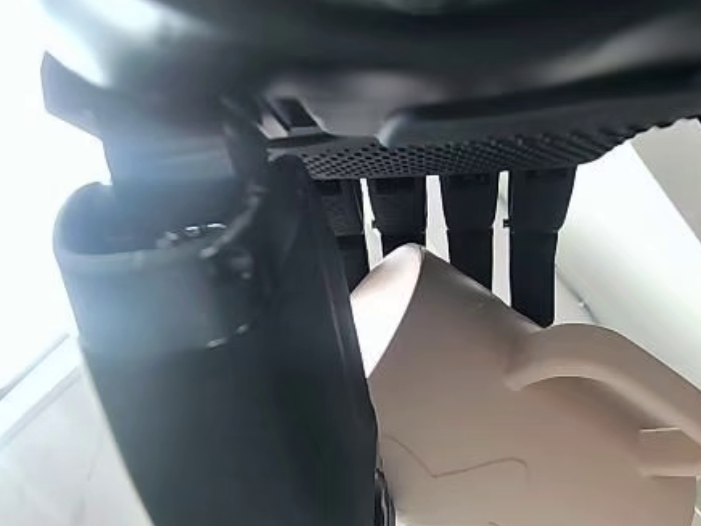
- depth reading for the point at <600, 369>: 0.113 m
- closest between the point at <351, 517> and the point at <356, 189>: The point at <351, 517>
- closer to camera (the point at <568, 311> vs the point at <394, 288>): The point at <394, 288>
